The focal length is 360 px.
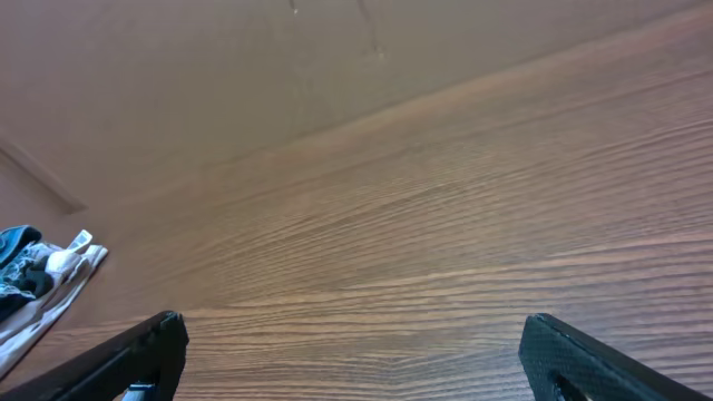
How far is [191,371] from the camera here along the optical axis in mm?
337

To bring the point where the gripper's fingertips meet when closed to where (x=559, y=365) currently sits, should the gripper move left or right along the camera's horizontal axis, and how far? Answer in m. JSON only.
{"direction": "right", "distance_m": 0.045}

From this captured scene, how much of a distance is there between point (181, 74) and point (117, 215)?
0.348 meters

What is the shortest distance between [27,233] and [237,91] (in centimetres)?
40.7

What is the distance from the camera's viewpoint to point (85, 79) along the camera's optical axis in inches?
26.20

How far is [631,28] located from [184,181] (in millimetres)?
809

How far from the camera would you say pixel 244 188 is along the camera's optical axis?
601mm

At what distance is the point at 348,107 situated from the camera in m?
0.631

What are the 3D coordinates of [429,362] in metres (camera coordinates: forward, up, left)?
(0.253, -0.115, -0.053)

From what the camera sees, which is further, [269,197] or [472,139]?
[269,197]

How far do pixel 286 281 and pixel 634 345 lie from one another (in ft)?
0.955

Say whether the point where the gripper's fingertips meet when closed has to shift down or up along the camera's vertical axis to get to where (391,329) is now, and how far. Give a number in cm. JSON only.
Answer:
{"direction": "down", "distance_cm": 6.8}

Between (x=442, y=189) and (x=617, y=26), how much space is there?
367mm

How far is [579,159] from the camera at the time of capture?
34.3 centimetres

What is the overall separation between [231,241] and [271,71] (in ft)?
0.978

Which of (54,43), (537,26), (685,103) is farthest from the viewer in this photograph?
(54,43)

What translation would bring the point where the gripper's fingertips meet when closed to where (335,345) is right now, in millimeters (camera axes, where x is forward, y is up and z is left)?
(201, -85, 14)

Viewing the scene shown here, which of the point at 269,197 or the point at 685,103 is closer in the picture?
the point at 685,103

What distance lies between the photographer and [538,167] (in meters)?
0.357

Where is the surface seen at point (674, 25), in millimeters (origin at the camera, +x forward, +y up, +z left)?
(453, 220, -405)

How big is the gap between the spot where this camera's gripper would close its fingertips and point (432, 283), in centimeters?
22.2

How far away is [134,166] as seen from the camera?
2.585 feet

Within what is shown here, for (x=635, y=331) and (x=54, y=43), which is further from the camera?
(x=54, y=43)

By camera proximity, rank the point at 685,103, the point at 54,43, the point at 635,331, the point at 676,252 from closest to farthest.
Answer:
1. the point at 635,331
2. the point at 676,252
3. the point at 685,103
4. the point at 54,43

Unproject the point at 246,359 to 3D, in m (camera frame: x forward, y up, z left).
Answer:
(0.322, -0.143, 0.095)

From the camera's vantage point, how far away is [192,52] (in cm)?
60.6

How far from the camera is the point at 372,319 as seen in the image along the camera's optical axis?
0.301m
